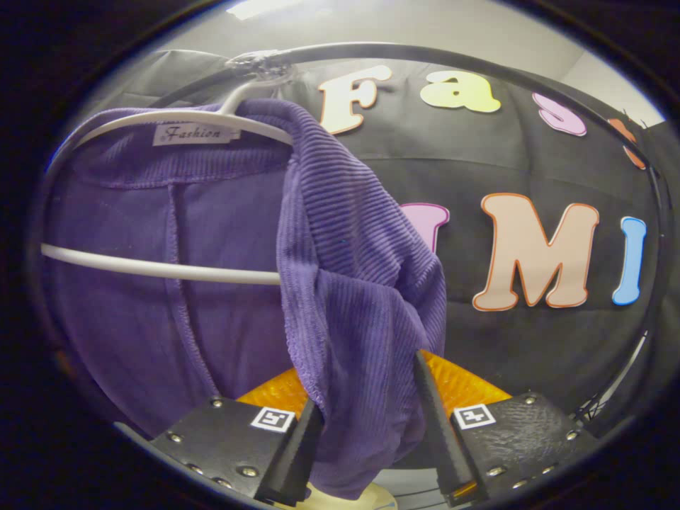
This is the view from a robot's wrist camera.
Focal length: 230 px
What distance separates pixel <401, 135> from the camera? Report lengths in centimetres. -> 49.9
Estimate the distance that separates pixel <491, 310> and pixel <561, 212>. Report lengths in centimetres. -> 32.0
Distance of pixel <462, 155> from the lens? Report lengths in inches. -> 16.8
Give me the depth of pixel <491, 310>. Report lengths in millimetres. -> 412
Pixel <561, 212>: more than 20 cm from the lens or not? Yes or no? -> yes
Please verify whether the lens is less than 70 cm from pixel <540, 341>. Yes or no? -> yes
